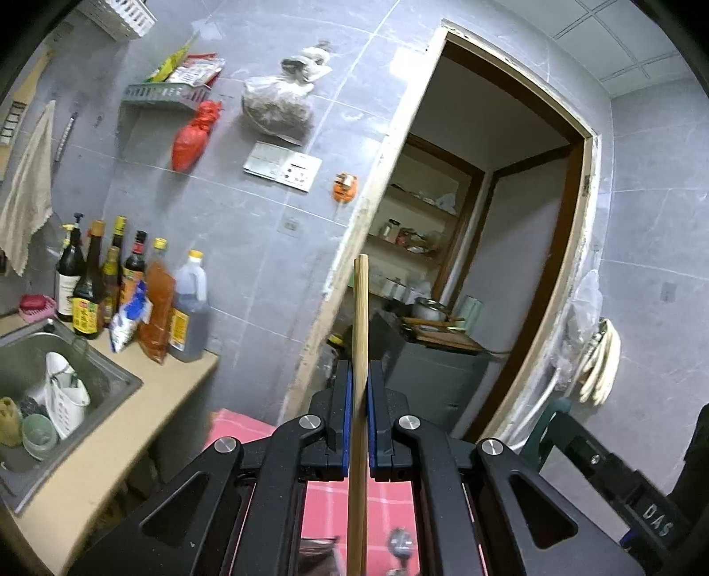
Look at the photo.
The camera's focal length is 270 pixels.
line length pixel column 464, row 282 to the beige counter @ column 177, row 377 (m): 1.72
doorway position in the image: column 510, row 222
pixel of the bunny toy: Can't see any bunny toy
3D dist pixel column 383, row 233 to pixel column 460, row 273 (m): 0.61
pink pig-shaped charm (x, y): Not visible
